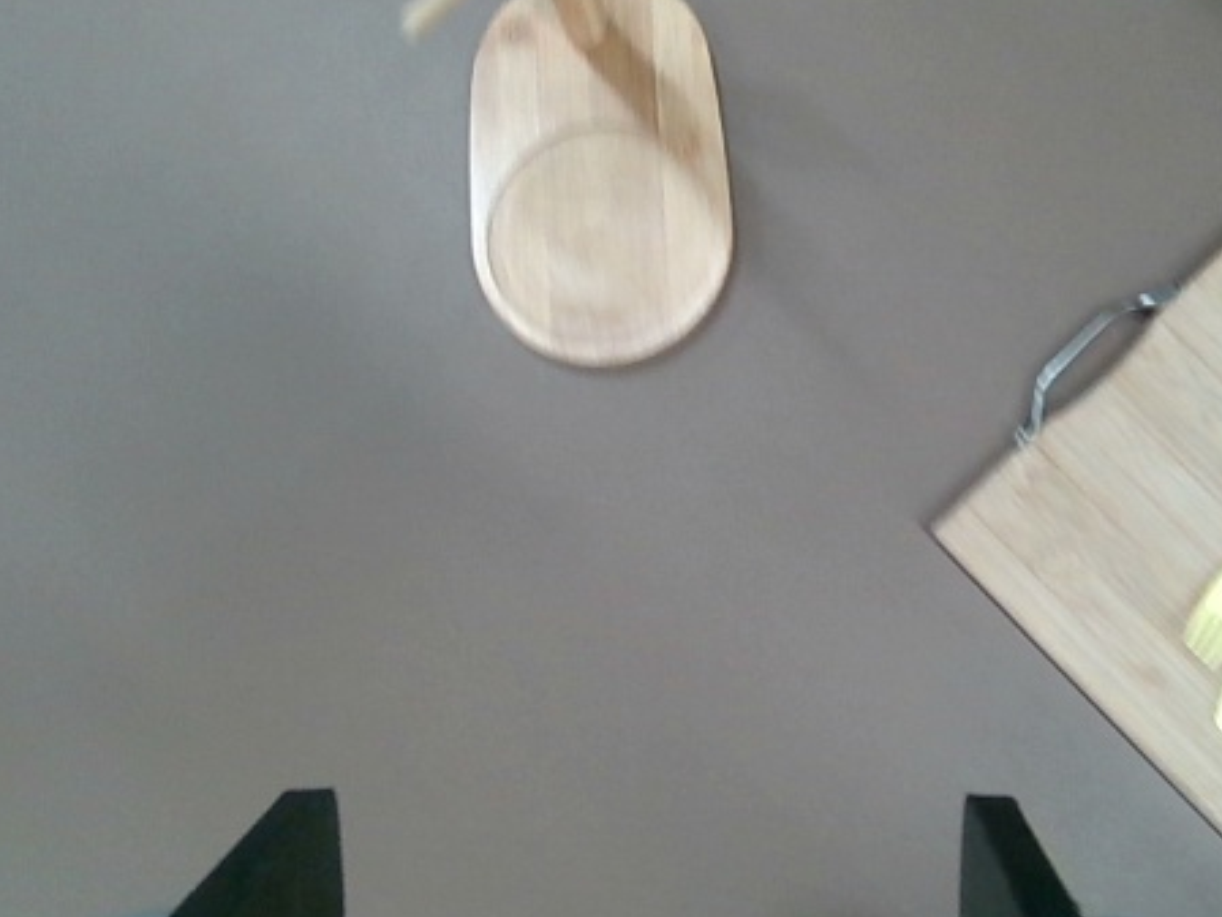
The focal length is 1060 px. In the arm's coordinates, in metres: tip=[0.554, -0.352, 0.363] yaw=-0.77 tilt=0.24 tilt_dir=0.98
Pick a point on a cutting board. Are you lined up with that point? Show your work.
Cutting board: pixel (1098, 531)
Where the gripper would land: (732, 685)
Gap right in the picture ≈ 0.180 m
Gap up in the picture ≈ 0.071 m
Picture right, in the arm's axes = (cos(yaw), sin(yaw)) = (cos(-0.77), sin(-0.77)) = (0.718, -0.696)
Picture up, in the arm's axes = (-sin(yaw), cos(yaw)) = (0.696, 0.718)
Move = gap right * picture right + gap up * picture up = 0.180 * (0.718, -0.696) + 0.071 * (0.696, 0.718) = (0.179, -0.074) m
Goal = tip + move = (0.554, -0.352) + (0.179, -0.074) = (0.733, -0.426) m
Distance to move = sqrt(0.179^2 + (-0.074)^2) = 0.194 m
Lined up (within 0.02 m)? 0.194 >= 0.02, so no
